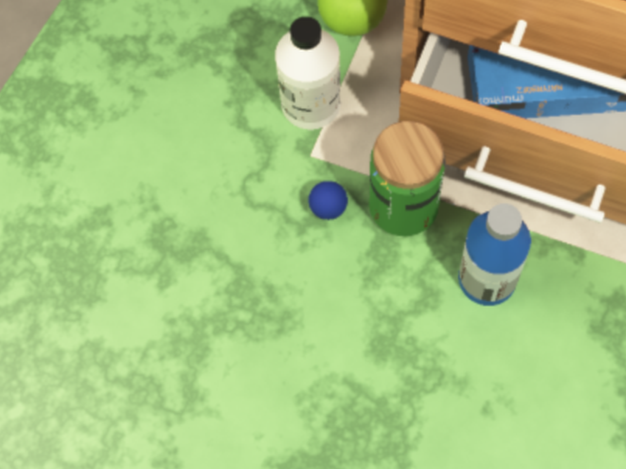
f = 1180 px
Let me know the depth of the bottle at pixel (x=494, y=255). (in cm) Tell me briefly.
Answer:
105.4cm from the camera.
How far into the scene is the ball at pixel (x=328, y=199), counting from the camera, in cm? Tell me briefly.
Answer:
It's 116.7cm away.
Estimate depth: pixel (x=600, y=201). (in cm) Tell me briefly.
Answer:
Pixel (x=600, y=201) sits about 111.0cm away.
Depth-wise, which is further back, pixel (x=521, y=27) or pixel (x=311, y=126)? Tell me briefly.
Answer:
Pixel (x=311, y=126).
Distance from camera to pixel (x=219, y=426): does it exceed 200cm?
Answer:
nope
